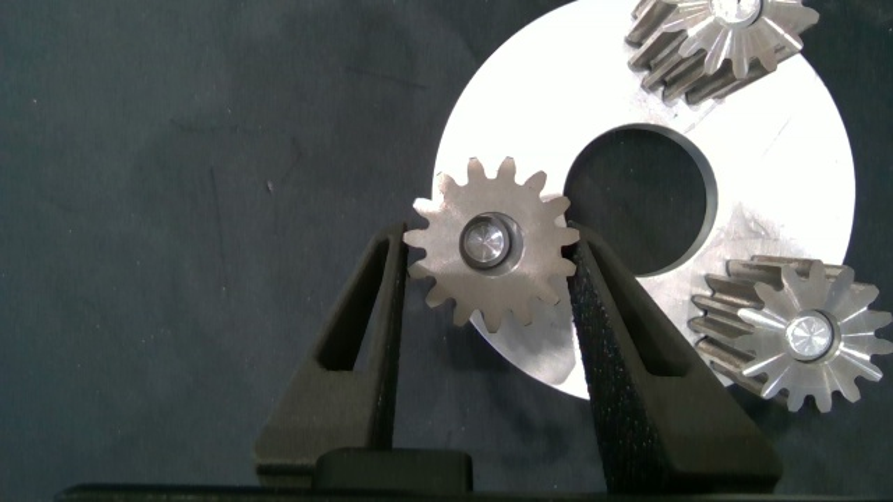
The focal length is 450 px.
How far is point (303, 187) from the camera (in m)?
0.16
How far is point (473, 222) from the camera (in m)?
0.11
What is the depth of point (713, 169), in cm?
14.9
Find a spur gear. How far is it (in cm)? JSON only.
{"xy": [491, 241], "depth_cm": 11.4}
